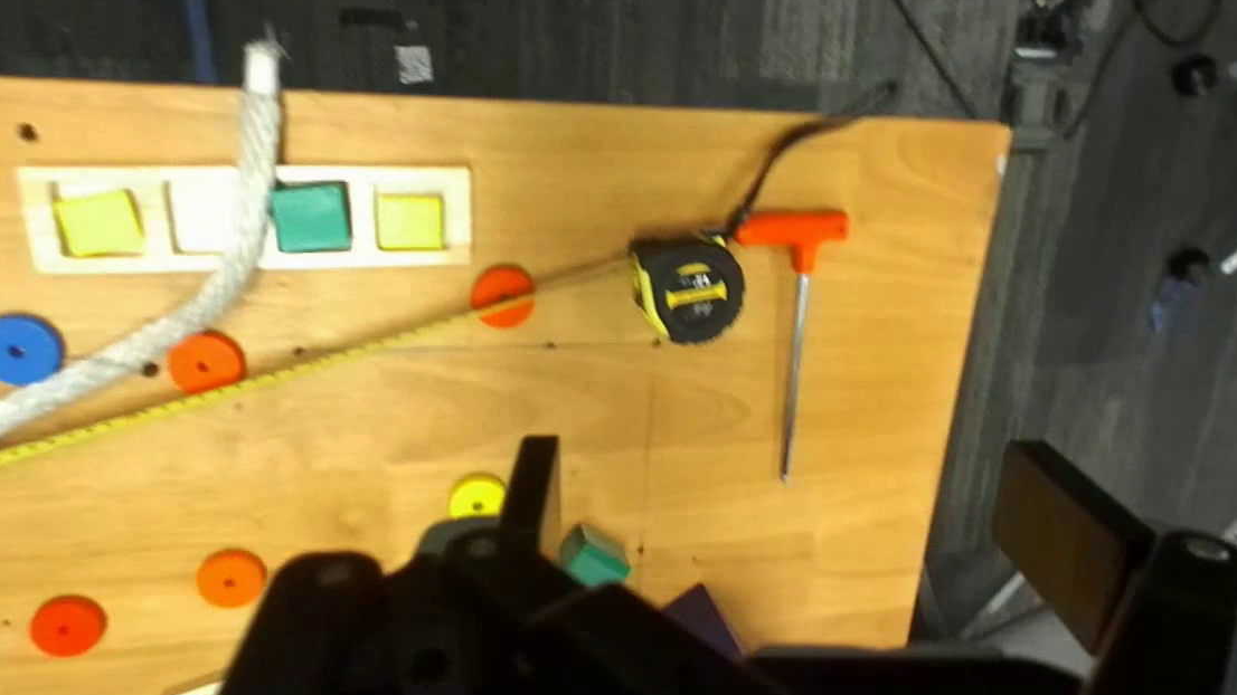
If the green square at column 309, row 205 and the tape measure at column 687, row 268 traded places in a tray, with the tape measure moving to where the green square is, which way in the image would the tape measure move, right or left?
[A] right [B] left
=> [B]
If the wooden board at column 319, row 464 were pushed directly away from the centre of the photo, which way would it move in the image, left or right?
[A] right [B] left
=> [B]
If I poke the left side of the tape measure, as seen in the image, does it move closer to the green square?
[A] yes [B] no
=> [B]
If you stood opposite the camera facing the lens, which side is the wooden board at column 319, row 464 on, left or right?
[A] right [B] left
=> [A]
